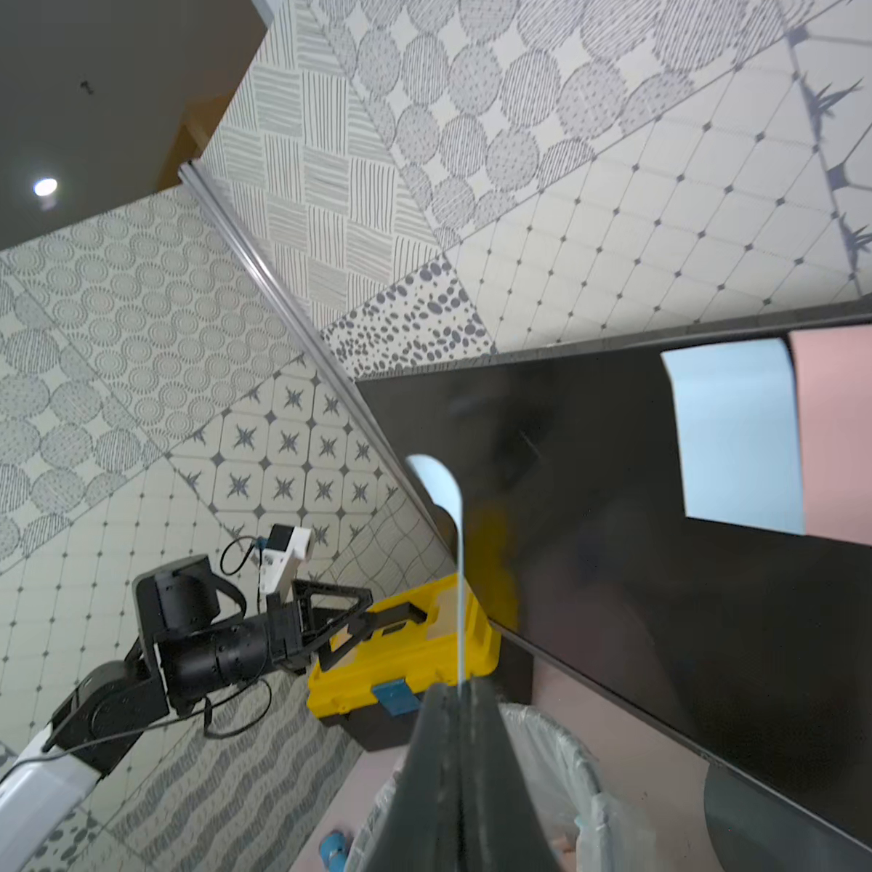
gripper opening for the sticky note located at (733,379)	0.05 metres
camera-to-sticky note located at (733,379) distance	0.20 metres
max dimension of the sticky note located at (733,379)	0.08 metres
